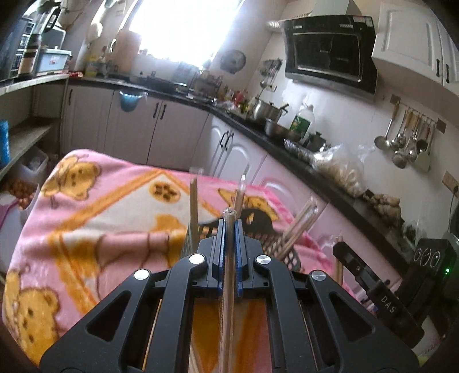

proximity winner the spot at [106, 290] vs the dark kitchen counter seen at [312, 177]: spot at [106, 290]
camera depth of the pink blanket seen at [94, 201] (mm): 314
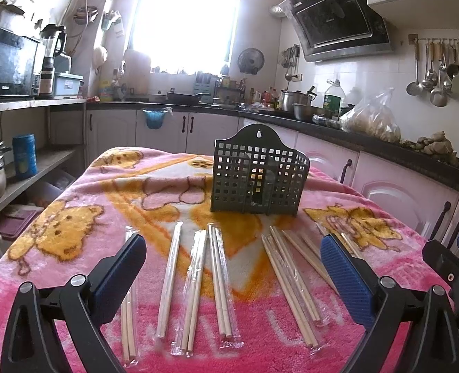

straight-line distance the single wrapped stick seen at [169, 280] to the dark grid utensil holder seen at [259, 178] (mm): 246
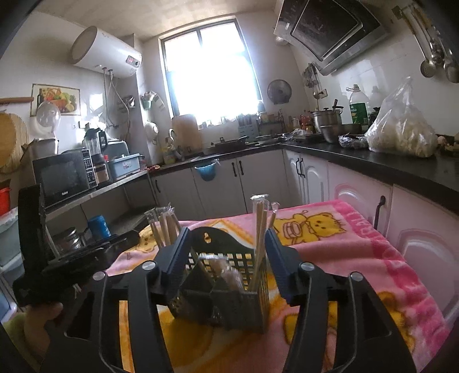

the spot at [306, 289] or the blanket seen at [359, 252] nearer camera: spot at [306, 289]
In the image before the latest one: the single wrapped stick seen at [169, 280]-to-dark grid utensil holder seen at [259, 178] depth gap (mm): 177
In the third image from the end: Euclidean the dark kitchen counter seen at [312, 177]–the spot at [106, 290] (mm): 667
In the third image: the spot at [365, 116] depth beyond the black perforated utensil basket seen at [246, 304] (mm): 550
